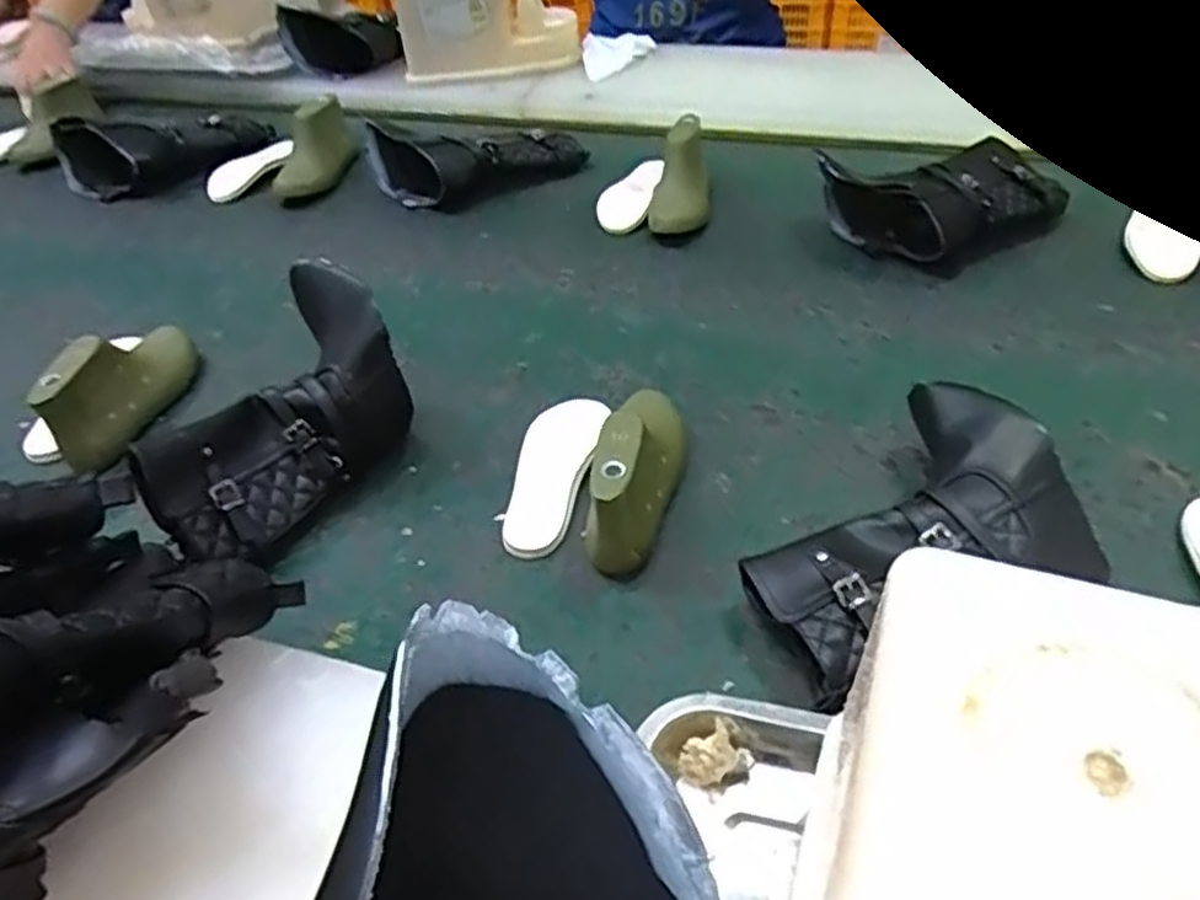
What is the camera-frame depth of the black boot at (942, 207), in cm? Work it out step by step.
Opposite edges: (825, 211), (1067, 190)
Actual size parallel to the image plane: about 25.7 cm
Size in pixels = sqrt((1067 - 825)^2 + (211 - 190)^2) = 243 px
Focal length: about 840 px
Depth = focal length * actual size / size in pixels = 840 * 25.7 / 243 = 88.8 cm
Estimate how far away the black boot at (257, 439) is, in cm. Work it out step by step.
Opposite edges: (373, 294), (163, 531)
Actual size parallel to the image plane: about 23.6 cm
Size in pixels = sqrt((373 - 163)^2 + (531 - 294)^2) = 317 px
Depth = focal length * actual size / size in pixels = 840 * 23.6 / 317 = 62.5 cm
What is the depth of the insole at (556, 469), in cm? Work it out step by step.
Opposite edges: (577, 398), (517, 557)
Actual size parallel to the image plane: about 13.4 cm
Size in pixels = sqrt((577 - 517)^2 + (557 - 398)^2) = 170 px
Depth = focal length * actual size / size in pixels = 840 * 13.4 / 170 = 66.2 cm
